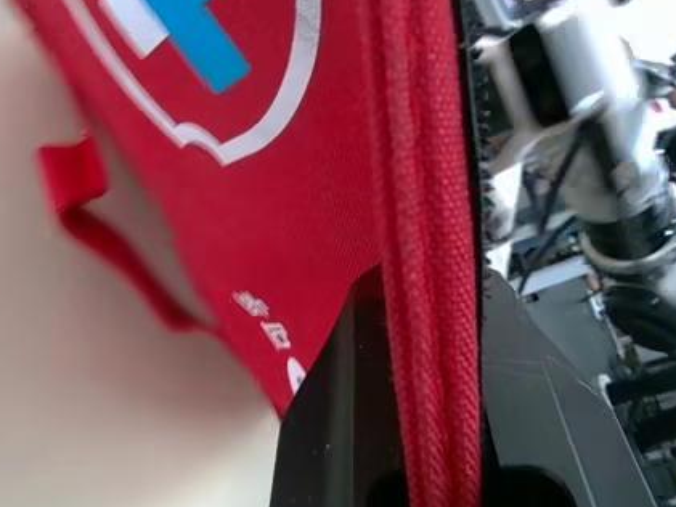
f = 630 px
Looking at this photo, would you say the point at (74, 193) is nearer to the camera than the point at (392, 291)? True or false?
False

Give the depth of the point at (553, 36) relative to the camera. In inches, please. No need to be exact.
9

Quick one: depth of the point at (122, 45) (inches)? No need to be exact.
6

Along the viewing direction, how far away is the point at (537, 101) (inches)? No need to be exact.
10

